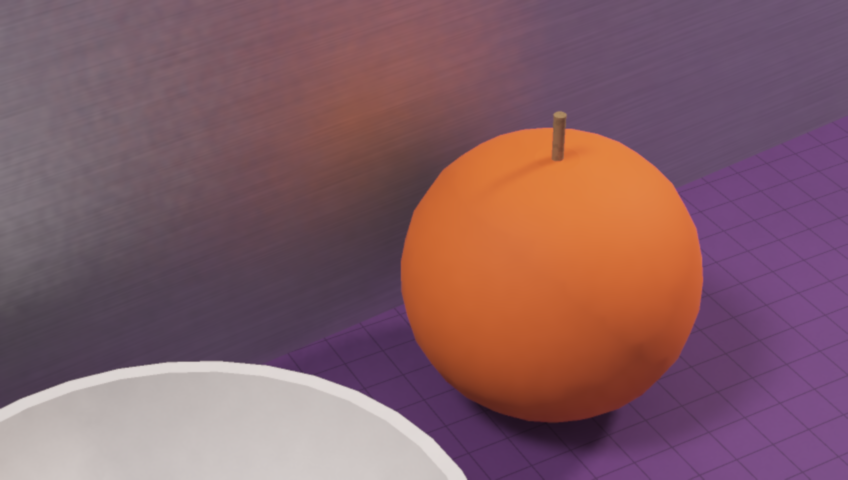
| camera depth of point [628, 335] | 32.1 centimeters |
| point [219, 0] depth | 31.3 centimeters |
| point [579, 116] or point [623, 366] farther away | Point [579, 116] |
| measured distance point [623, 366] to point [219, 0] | 10.5 centimeters |
